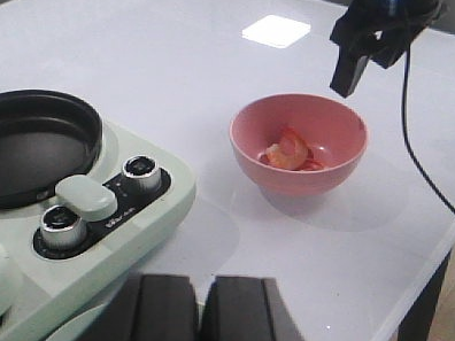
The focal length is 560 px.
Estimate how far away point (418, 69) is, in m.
0.748
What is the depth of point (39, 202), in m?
0.484
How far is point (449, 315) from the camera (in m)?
1.431
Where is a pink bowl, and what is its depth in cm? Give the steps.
Pixel: (333, 132)
Endpoints: (232, 145), (365, 145)
Apparent size = 365 - 232 = 133 px
Real size ~ 12.8 cm
Distance = focal length * real size / apparent size = 560 * 12.8 / 133 = 53.9 cm
